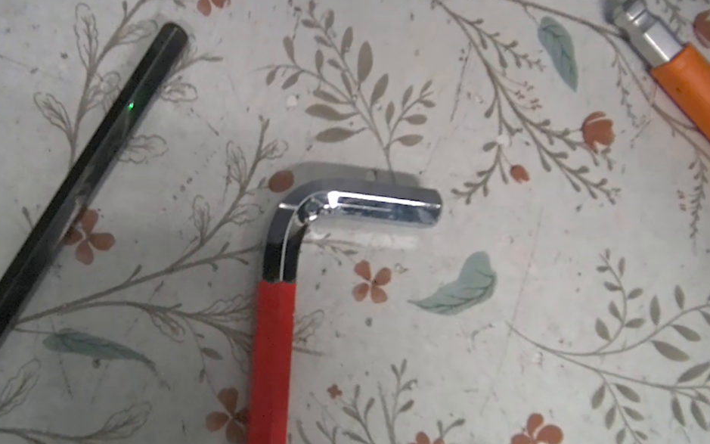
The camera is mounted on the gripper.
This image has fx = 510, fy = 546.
How far off is the spot at pixel (x=579, y=327) from whoever took this picture, in cm? Answer in a sentence. The spot at pixel (x=579, y=327) is at a depth of 18.1 centimeters.
From this vantage point, how far off is the spot at pixel (x=359, y=4), in cm? Answer in a sentence. The distance from the camera to the spot at pixel (x=359, y=4) is 17.0 centimeters.
From where this photo was taken, how far away is the spot at pixel (x=603, y=262), in cm? Answer in a sentence. Along the camera's viewing axis, the spot at pixel (x=603, y=262) is 18.8 centimeters out.
Can you tell how far the spot at pixel (x=107, y=157) is from the camera, in cm? Answer in a sentence. The estimated depth of the spot at pixel (x=107, y=157) from the camera is 12.8 centimeters.
Estimate how far from the lens the spot at pixel (x=110, y=300) is. Report lengths in cm. Answer in a sentence. The distance from the camera to the spot at pixel (x=110, y=300) is 12.8 centimeters.
